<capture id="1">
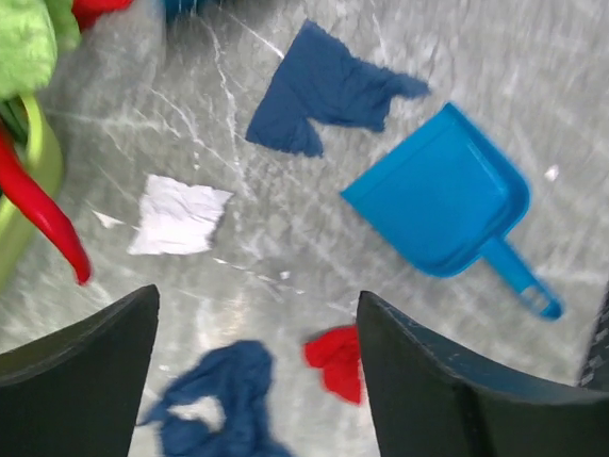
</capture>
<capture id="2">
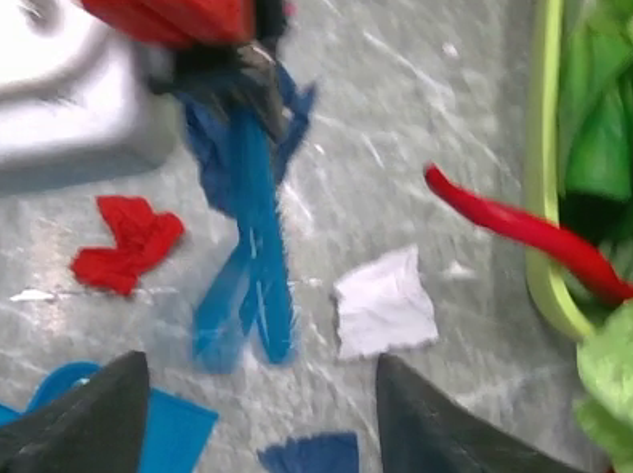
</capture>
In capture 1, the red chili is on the left.
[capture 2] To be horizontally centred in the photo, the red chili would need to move left.
